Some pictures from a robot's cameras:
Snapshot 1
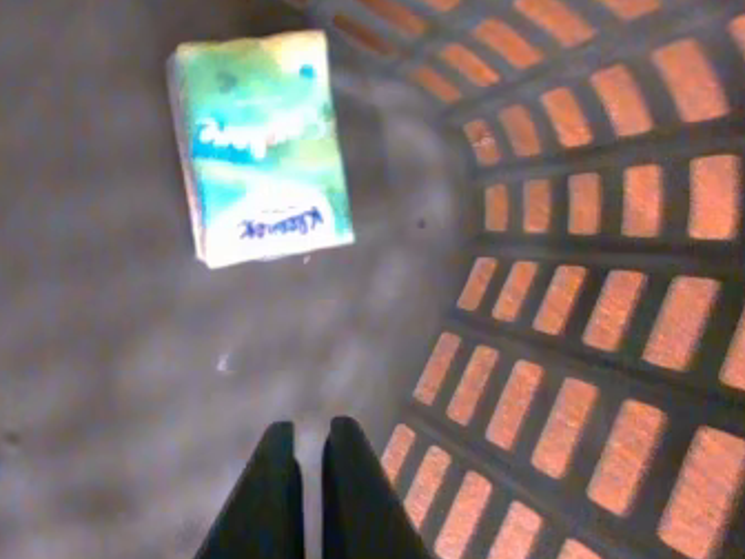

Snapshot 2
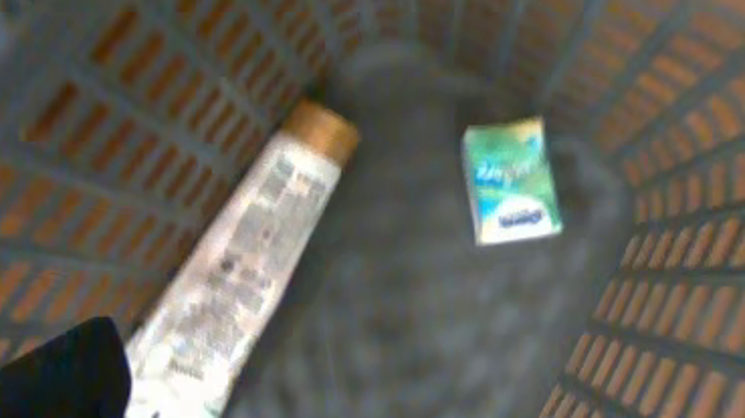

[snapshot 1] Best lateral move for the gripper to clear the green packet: right.
